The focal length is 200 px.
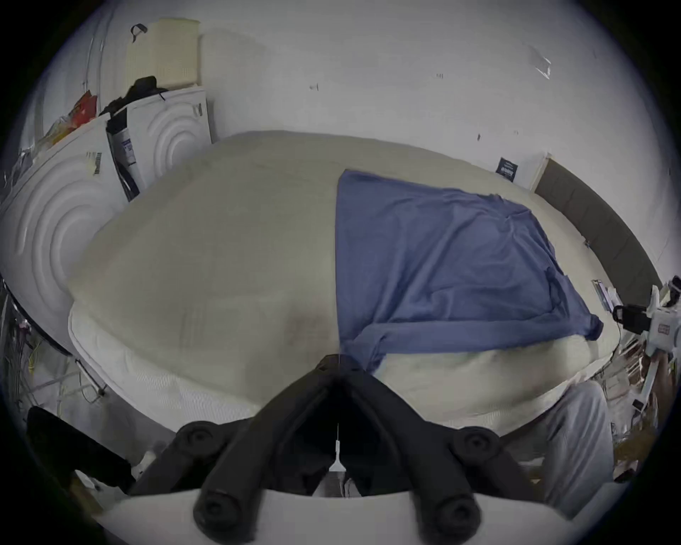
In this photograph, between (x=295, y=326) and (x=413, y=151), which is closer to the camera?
(x=295, y=326)

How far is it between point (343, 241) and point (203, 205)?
29.9cm

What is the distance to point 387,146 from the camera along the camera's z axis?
2.658ft

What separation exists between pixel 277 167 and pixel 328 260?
1.207ft

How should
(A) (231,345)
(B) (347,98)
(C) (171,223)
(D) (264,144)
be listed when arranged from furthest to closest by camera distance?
(B) (347,98), (D) (264,144), (C) (171,223), (A) (231,345)

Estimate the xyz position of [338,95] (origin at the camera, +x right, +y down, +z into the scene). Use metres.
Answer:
(-0.014, -0.923, 0.780)

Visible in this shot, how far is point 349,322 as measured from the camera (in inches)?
8.29

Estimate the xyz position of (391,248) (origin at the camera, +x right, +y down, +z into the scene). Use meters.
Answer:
(0.074, -0.036, 0.289)

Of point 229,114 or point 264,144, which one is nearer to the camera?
point 264,144

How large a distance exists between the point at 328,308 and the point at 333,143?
766 mm

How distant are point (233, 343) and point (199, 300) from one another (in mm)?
76

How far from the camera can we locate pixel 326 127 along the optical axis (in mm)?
915

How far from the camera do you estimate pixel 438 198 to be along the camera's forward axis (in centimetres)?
40.6

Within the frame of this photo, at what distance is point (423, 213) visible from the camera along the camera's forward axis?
361 millimetres

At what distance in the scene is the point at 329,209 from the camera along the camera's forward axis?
0.343 metres

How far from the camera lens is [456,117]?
2.562ft

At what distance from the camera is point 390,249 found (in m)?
0.288

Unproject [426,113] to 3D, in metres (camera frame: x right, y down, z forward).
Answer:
(0.462, -0.868, 0.800)

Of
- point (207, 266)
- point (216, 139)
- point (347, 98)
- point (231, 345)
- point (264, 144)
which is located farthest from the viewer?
point (216, 139)

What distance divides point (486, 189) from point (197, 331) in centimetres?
90.2

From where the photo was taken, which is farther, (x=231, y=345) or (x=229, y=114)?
(x=229, y=114)

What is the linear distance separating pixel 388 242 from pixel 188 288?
0.955 feet

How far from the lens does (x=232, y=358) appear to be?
0.561 feet
